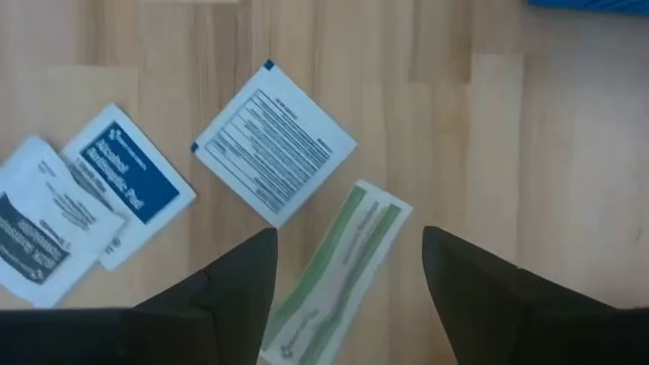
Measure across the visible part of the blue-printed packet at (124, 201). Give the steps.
True size ~ 5.1 cm
Endpoints: (70, 140), (154, 235)
Apparent size = sqrt((154 - 70)**2 + (235 - 140)**2) = 127 px
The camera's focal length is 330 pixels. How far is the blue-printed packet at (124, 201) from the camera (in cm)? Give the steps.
Distance = focal length * true size / apparent size = 330 * 5.1 / 127 = 13.3 cm
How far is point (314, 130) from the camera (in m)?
0.136
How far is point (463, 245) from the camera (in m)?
0.088
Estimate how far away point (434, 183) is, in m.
0.139
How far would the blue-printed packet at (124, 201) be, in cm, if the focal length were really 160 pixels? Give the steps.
Distance = focal length * true size / apparent size = 160 * 5.1 / 127 = 6.4 cm
